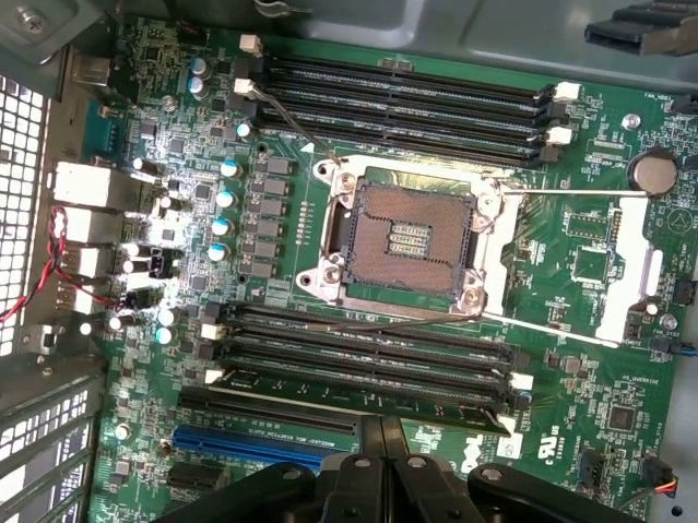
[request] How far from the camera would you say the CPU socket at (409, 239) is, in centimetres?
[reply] 21.6
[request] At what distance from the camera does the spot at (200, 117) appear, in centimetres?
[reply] 21.9
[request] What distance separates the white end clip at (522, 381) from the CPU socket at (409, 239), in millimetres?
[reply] 86
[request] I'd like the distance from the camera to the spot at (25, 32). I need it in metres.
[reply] 0.154
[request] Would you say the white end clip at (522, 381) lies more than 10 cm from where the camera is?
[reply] yes
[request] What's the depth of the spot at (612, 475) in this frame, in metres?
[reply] 0.217
